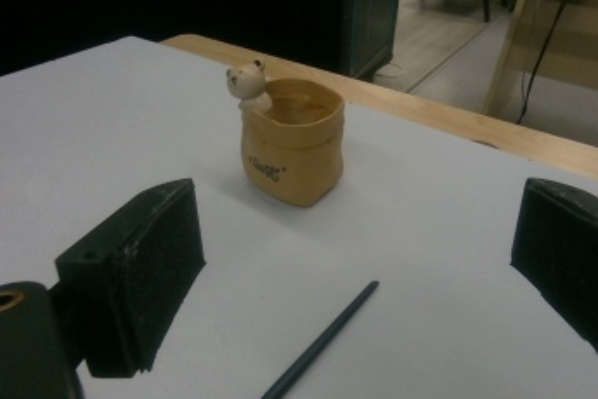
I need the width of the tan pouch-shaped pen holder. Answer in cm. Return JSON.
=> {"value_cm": 7.4}
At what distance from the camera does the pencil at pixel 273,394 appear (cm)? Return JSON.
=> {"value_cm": 19.6}
